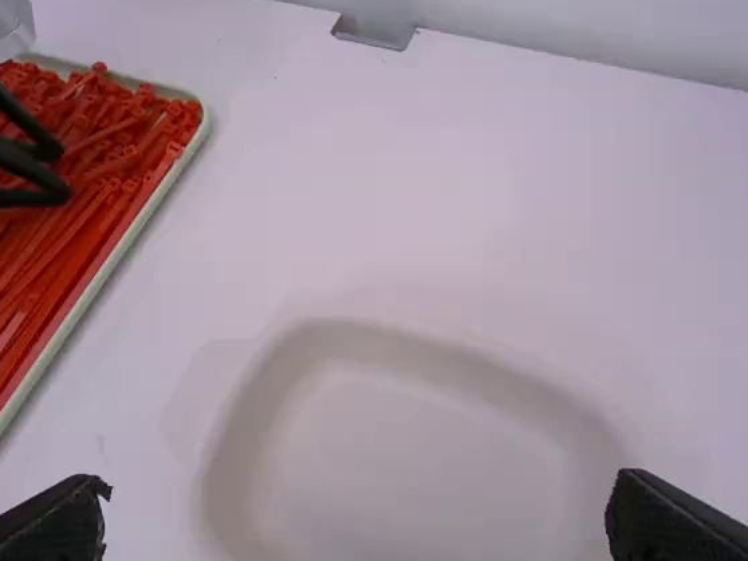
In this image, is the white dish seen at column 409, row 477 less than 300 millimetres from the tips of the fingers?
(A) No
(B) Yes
B

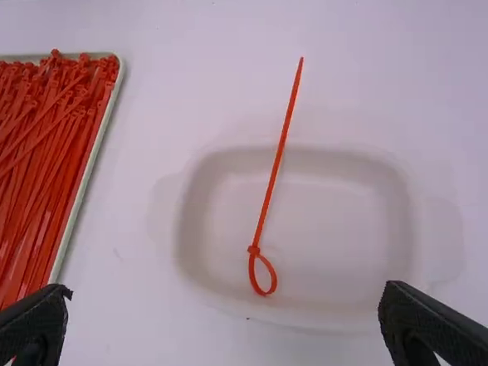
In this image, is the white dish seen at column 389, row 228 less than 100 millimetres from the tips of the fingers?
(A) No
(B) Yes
A

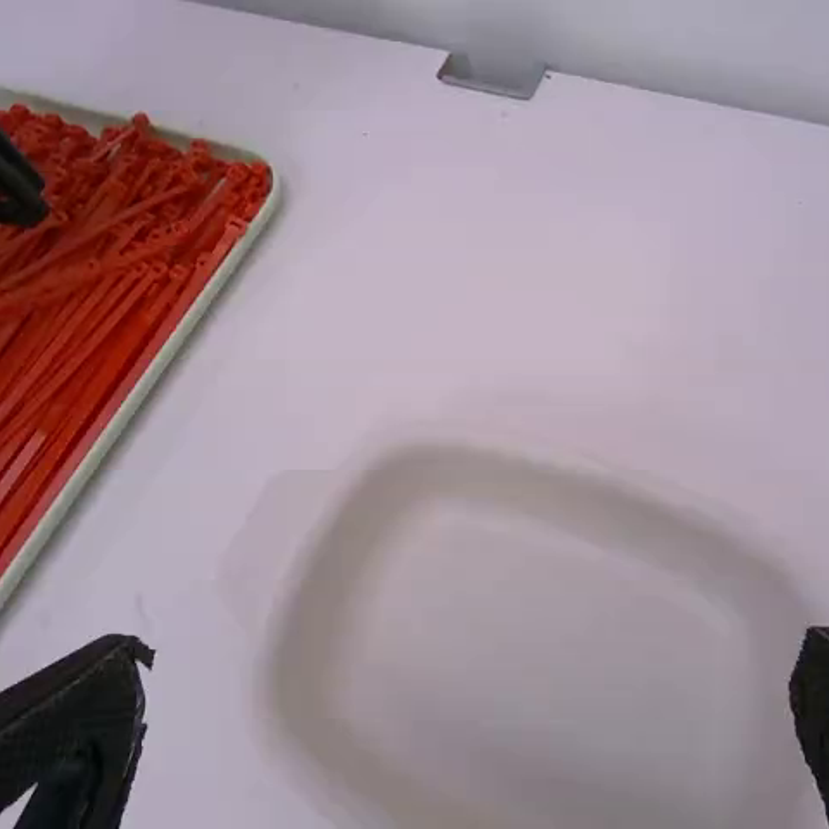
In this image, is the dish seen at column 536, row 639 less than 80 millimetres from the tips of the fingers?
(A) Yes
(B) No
B

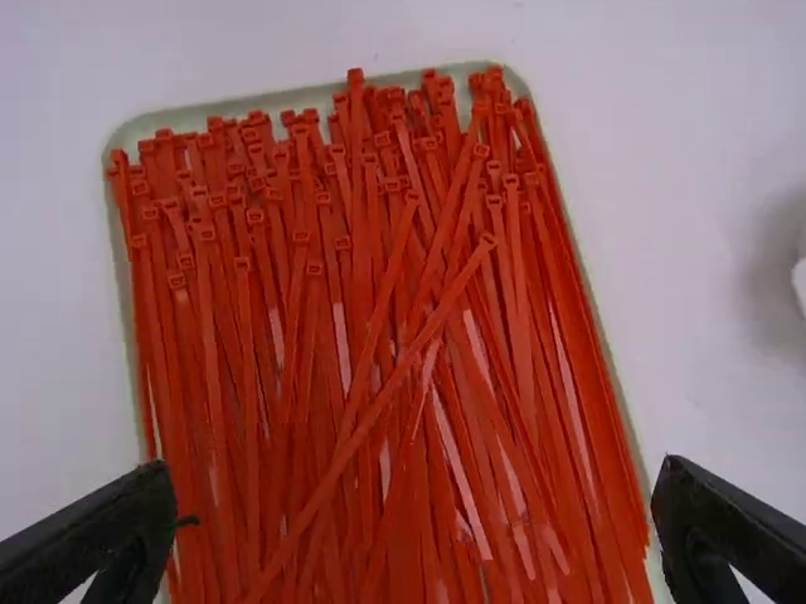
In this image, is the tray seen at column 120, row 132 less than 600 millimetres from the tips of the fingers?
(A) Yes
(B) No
A

